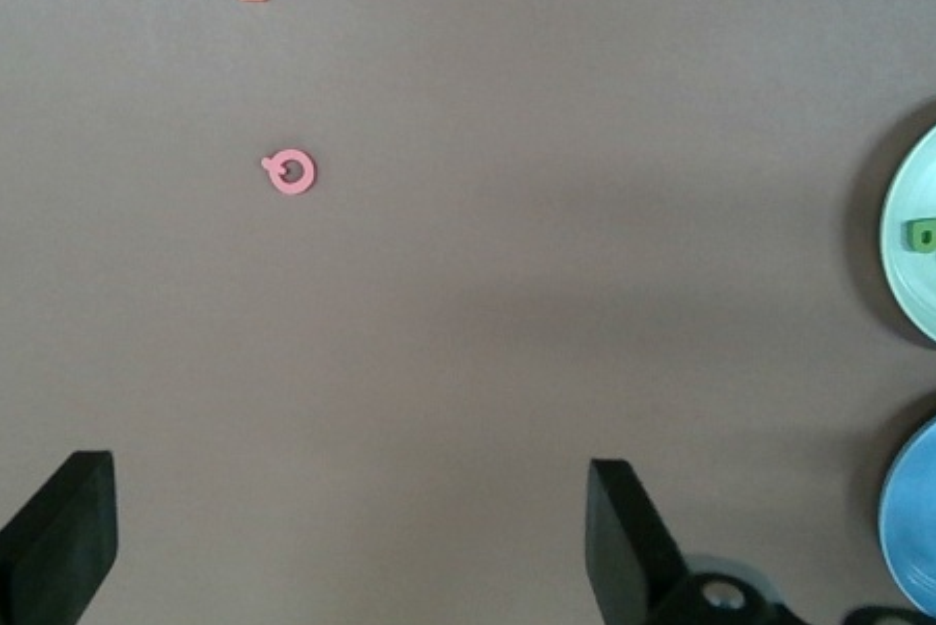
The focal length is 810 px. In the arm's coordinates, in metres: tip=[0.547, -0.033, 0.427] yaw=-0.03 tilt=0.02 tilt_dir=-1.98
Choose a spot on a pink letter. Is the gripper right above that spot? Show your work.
Pink letter: pixel (289, 173)
Spot straight below the gripper: (395, 213)
Gap right in the picture ≈ -0.077 m
Gap up in the picture ≈ 0.031 m
Picture right, in the arm's axes = (cos(yaw), sin(yaw)) = (cos(-0.03), sin(-0.03)) = (1.000, -0.030)
Picture up, in the arm's axes = (-sin(yaw), cos(yaw)) = (0.030, 1.000)
Move = gap right · picture right + gap up · picture up = -0.077 · (1.000, -0.030) + 0.031 · (0.030, 1.000) = (-0.076, 0.033) m
New position = tip + move = (0.547, -0.033) + (-0.076, 0.033) = (0.471, 0.000) m
Distance to move = √((-0.076)² + 0.033²) = 0.083 m
Lined up (within 0.02 m)? 0.083 ≥ 0.02, so no
